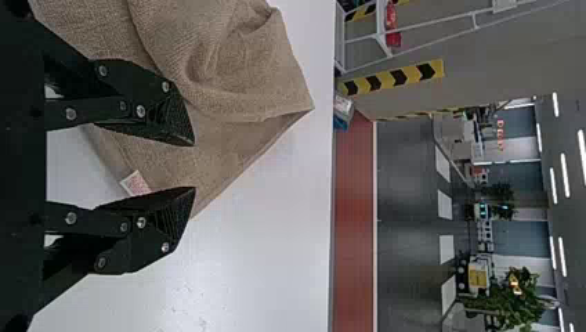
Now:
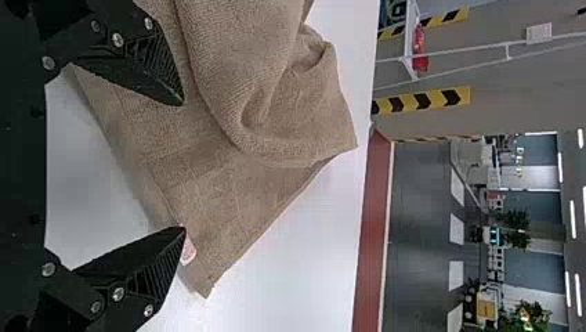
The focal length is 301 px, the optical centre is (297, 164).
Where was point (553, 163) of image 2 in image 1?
[532, 134]
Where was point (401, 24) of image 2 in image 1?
[372, 2]
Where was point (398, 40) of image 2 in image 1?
[371, 19]
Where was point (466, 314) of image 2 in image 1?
[459, 285]
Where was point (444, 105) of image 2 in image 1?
[420, 80]
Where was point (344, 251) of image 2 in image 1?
[316, 200]
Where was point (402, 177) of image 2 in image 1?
[387, 156]
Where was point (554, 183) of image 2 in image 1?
[535, 153]
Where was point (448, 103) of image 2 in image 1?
[423, 77]
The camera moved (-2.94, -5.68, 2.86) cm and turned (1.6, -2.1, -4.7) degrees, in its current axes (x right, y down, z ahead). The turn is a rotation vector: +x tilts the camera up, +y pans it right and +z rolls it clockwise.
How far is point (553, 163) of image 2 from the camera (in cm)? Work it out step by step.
In image 1: (532, 134)
Lens distortion: small
With the camera's turn undone = (532, 134) rotated by (-1.6, 2.1, 4.7) degrees = (551, 162)
Disparity in x = 551 - 553 = -2 px, too small to triangulate
Depth ≈ 1154.4 cm
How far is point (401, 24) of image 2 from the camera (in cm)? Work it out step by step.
In image 1: (372, 2)
Lens distortion: small
With the camera's turn undone = (372, 2) rotated by (-1.6, 2.1, 4.7) degrees = (395, 18)
Disparity in x = 395 - 401 = -6 px, too small to triangulate
Depth ≈ 238.0 cm
